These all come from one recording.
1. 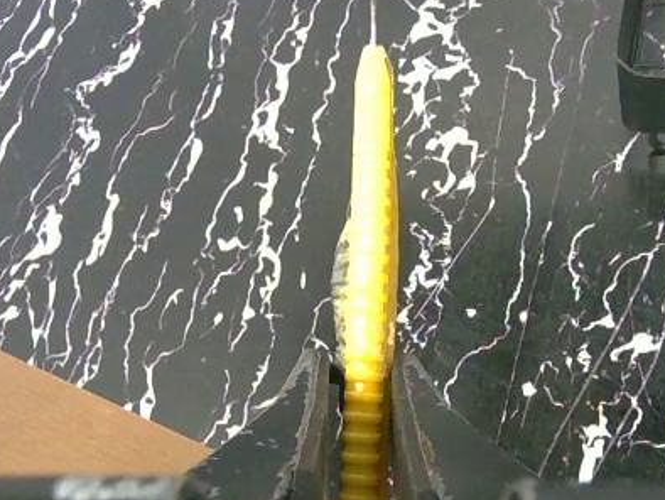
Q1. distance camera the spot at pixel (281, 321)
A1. 384 mm

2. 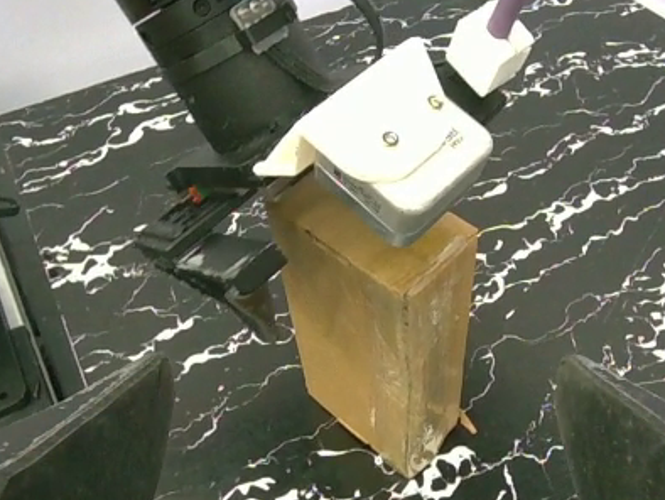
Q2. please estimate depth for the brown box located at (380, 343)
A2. 309 mm

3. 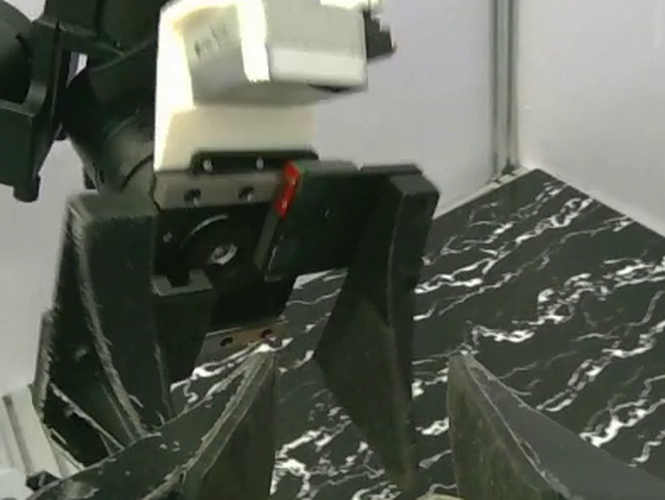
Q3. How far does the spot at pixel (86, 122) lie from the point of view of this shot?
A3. 270 mm

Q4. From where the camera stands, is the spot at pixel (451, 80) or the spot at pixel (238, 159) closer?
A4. the spot at pixel (238, 159)

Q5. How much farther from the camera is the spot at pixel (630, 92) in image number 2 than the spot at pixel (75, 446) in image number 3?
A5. 429 mm

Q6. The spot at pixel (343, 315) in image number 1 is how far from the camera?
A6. 136 mm

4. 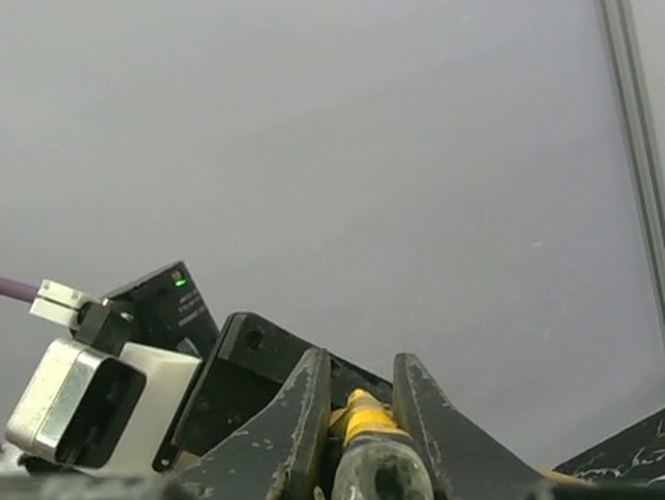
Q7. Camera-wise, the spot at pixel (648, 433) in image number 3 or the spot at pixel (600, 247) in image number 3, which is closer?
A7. the spot at pixel (648, 433) in image number 3

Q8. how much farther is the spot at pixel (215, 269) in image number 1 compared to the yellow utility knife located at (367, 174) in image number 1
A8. 279 mm

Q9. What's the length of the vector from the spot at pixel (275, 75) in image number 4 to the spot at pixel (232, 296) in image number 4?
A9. 255 mm

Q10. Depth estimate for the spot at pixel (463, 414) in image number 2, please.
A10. 420 mm

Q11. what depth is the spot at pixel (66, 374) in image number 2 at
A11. 476 mm

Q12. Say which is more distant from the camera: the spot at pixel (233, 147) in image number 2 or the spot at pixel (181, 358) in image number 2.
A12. the spot at pixel (181, 358) in image number 2

